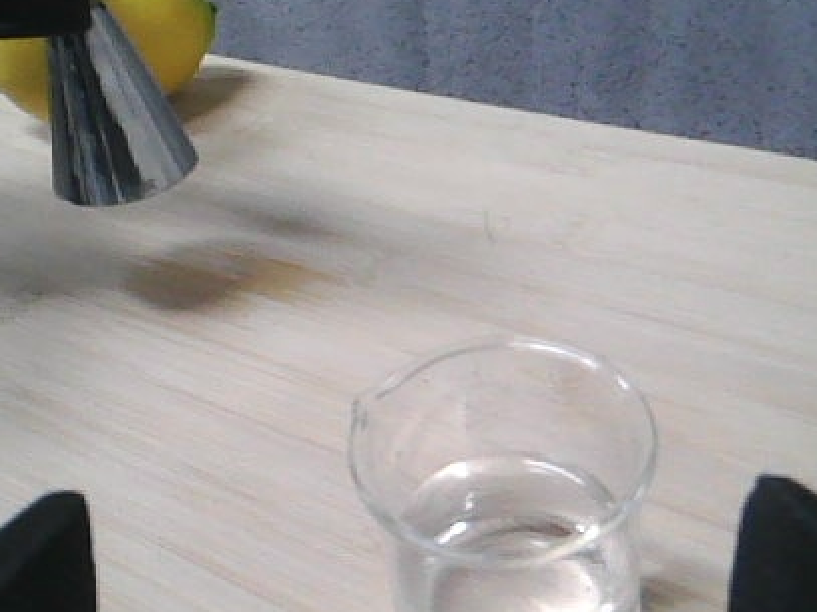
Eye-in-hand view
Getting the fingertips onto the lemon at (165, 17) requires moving 9.4 cm left, 3.5 cm up and 28.5 cm forward.
